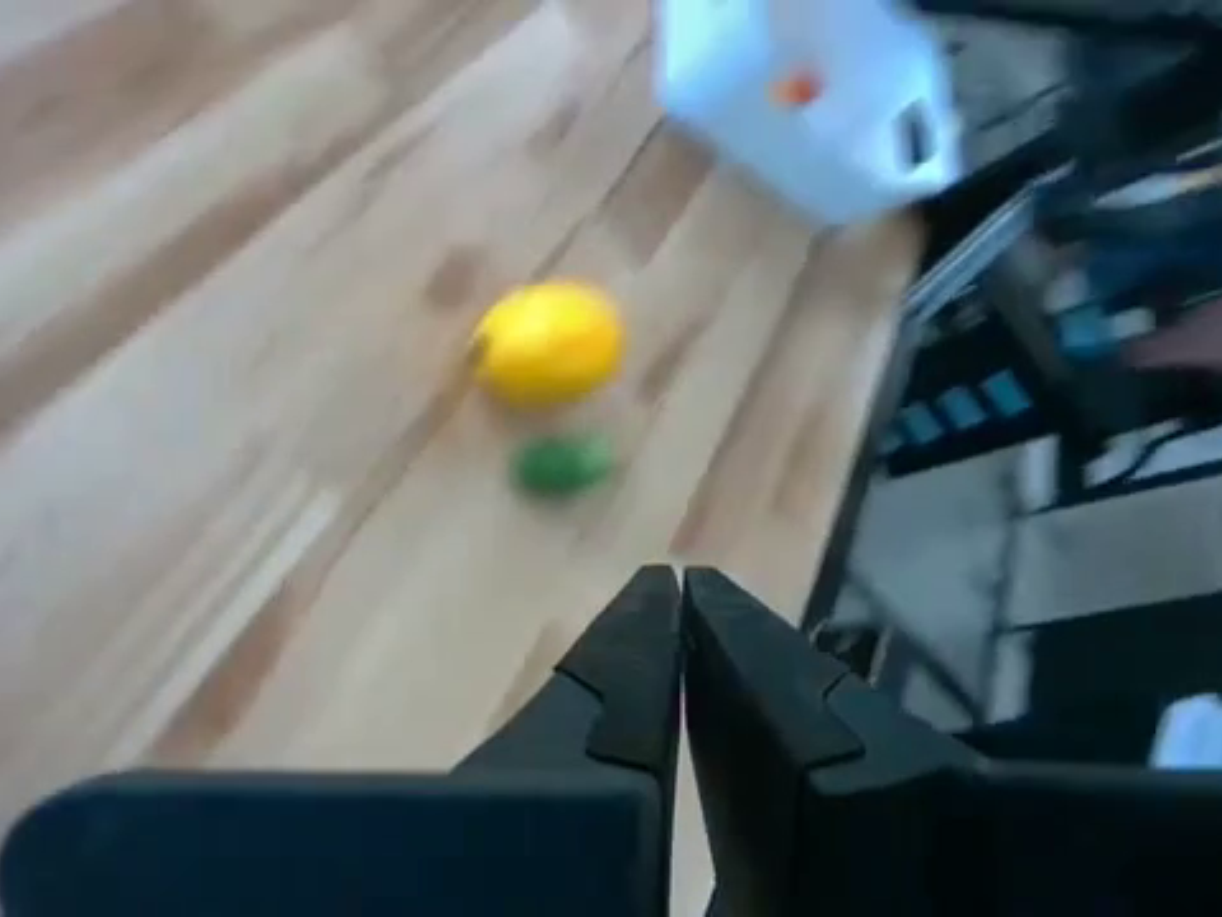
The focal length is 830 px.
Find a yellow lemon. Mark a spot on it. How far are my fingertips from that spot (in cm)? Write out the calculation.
Where the fingertips would meet: pixel (687, 609), depth ≈ 11.0 cm
Yellow lemon: pixel (551, 334), depth ≈ 32.5 cm
Ahead = object depth - fingertip depth = 32.5 - 11.0 = 21.5 cm
Right of the fingertips ≈ -3.4 cm
Down from the fingertips ≈ -7.0 cm
Distance = √(ahead² + right² + down²) = √(21.5² + (-3.4)² + (-7.0)²) = 22.9 cm
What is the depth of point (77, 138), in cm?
27.2
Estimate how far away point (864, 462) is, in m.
0.52
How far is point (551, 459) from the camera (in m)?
0.34
